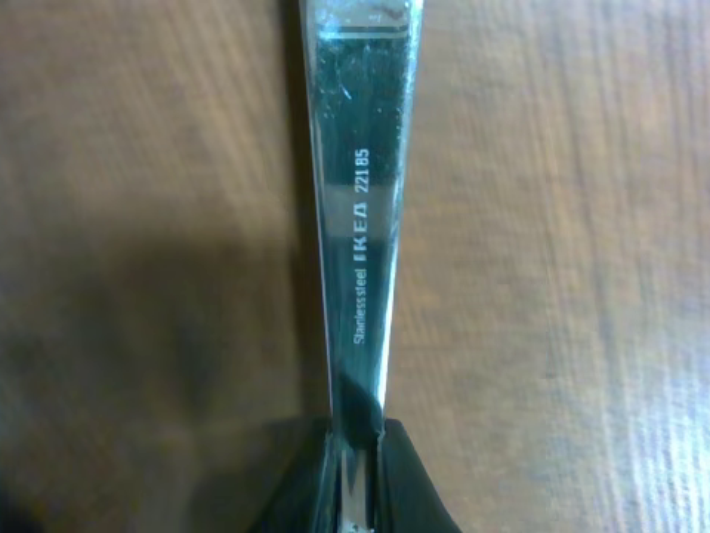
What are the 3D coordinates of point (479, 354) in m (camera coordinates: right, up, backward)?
(0.024, -0.017, -0.091)

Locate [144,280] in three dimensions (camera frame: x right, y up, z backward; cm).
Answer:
(-3.8, -0.3, -8.7)

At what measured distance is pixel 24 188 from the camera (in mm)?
81

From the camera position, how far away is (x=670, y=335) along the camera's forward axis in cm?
8.9

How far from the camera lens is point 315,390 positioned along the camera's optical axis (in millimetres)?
95

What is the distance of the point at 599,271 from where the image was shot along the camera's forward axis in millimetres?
85

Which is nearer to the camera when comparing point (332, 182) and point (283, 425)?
point (332, 182)

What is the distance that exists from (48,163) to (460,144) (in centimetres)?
6.9

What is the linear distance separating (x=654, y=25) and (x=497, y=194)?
33 mm

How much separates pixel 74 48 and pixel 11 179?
26mm

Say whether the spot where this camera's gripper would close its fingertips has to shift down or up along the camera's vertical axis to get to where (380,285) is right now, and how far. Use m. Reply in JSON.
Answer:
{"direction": "up", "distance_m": 0.031}

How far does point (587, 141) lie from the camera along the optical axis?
76 millimetres

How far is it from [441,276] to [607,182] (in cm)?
3.1

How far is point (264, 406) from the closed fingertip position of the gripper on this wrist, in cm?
1.9

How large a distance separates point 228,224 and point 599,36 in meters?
0.065

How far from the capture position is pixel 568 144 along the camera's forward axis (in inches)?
3.02

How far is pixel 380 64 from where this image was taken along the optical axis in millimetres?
68

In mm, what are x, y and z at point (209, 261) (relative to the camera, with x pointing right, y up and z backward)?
(-26, 1, -85)

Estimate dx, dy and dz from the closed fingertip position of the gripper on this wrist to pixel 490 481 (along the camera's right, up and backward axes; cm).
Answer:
(3.0, -1.2, -0.8)

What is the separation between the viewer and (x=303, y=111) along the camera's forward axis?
7.6 centimetres

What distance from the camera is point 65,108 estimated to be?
76mm

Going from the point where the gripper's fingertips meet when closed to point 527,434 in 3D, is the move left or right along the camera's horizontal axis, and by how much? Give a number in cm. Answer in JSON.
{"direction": "right", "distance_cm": 3.6}

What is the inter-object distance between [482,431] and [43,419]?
0.299 feet

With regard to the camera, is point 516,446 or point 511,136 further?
point 516,446
